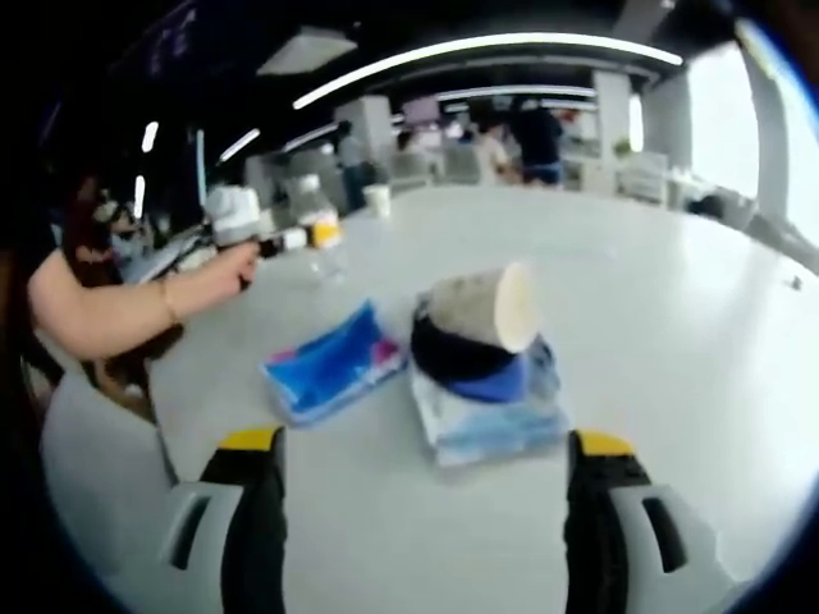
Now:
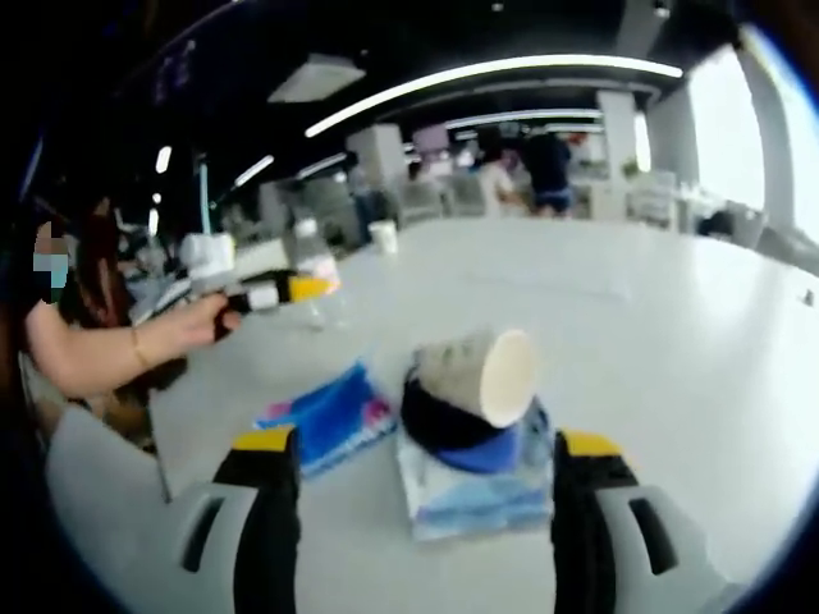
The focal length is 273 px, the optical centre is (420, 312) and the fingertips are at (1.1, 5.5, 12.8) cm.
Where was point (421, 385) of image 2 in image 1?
[431, 321]
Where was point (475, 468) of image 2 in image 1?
[487, 398]
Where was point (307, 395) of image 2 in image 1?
[313, 342]
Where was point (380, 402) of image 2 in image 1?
[388, 342]
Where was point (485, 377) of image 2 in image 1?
[498, 301]
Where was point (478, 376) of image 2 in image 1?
[491, 300]
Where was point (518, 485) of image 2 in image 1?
[530, 413]
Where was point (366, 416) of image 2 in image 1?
[375, 356]
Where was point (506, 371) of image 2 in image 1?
[515, 298]
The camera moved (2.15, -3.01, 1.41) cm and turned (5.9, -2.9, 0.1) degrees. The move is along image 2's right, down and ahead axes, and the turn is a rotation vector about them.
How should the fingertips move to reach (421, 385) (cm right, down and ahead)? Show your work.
In image 1: (431, 321)
Lens distortion: small
Corrected for the turn = (431, 321) rotated by (-5.9, 2.9, -0.1) degrees = (445, 349)
Shift in y = 349 - 385 = -36 px
Pixels from centre = 349 - 312 = 37 px
Depth = (focal length × move down - pixels from centre × move ahead) / shift = (273 × (-3.01) - 37 × 1.41) / (-36) = (-821.73 - 52.17) / (-36) = -873.9 / (-36) = 24.3 cm
Right of the camera ≈ 0.1 cm
Down from the camera ≈ 6.7 cm
Offset = (right, down, depth) - fingertips = (0.1, 6.7, 24.3) - (1.1, 5.5, 12.8) = (-1.0, 1.2, 11.5) cm
Between the fingers? no
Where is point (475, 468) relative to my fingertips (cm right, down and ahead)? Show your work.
In image 1: (487, 398)
Lens distortion: too large to triangulate
Estimated depth ≈ 17.9 cm
Right of the camera ≈ 4.2 cm
Down from the camera ≈ 11.8 cm
Offset = (right, down, depth) - fingertips = (4.2, 11.8, 17.9) - (1.1, 5.5, 12.8) = (3.1, 6.3, 5.1) cm
Between the fingers? no
